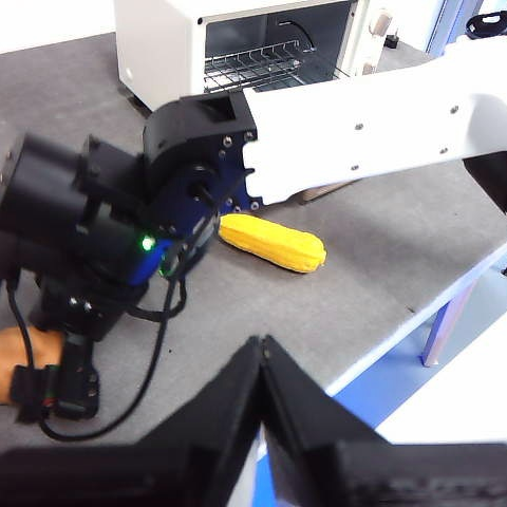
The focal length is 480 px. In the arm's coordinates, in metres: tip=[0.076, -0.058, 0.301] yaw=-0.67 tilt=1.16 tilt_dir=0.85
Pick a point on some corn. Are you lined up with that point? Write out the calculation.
Corn: at (293, 248)
Spot straight below the gripper: below the image
Gap right in the image ≈ 0.065 m
Gap up in the image ≈ 0.312 m
Image right, in the arm's axes = (cos(yaw), sin(yaw)) = (cos(-0.67), sin(-0.67)) = (0.784, -0.621)
Image up, in the arm's axes = (-sin(yaw), cos(yaw)) = (0.621, 0.784)
Move = gap right * image right + gap up * image up = 0.065 * (0.784, -0.621) + 0.312 * (0.621, 0.784) = (0.245, 0.204) m
Goal = tip + move = (0.076, -0.058) + (0.245, 0.204) = (0.321, 0.146) m
Length of the move = sqrt(0.245^2 + 0.204^2) = 0.319 m
Lined up (within 0.02 m)? 0.319 >= 0.02, so no
